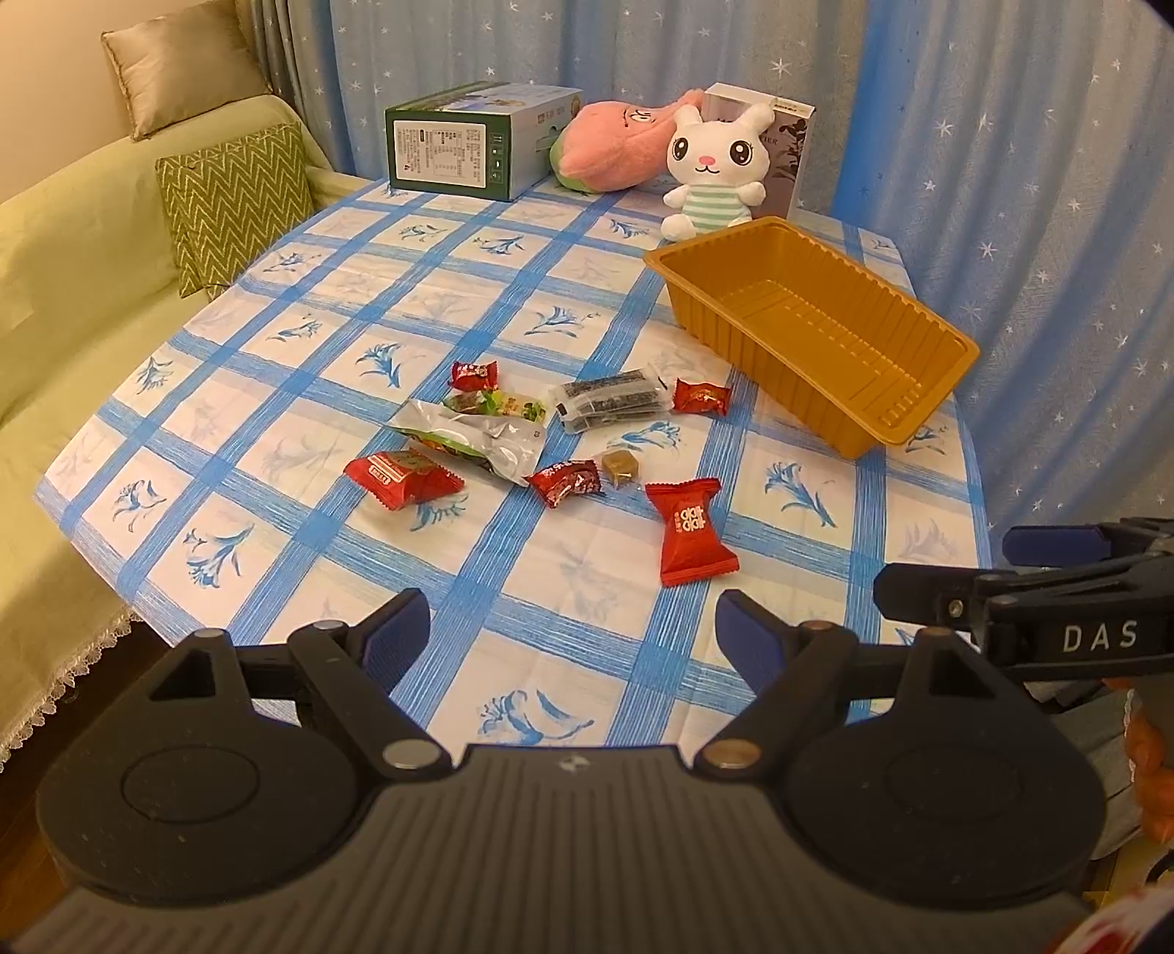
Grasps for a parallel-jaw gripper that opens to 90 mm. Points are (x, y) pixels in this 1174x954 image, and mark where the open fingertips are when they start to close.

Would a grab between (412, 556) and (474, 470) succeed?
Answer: No

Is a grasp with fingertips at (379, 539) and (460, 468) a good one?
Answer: No

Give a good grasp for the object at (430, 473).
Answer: [[364, 519], [439, 459]]

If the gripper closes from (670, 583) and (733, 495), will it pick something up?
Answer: No

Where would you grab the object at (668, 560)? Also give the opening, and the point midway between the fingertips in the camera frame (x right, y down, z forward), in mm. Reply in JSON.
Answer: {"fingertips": [[645, 537], [720, 529]], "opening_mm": 51, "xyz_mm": [70, 43, 343]}

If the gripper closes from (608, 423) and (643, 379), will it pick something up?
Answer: No

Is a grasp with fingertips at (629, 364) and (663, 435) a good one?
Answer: Yes

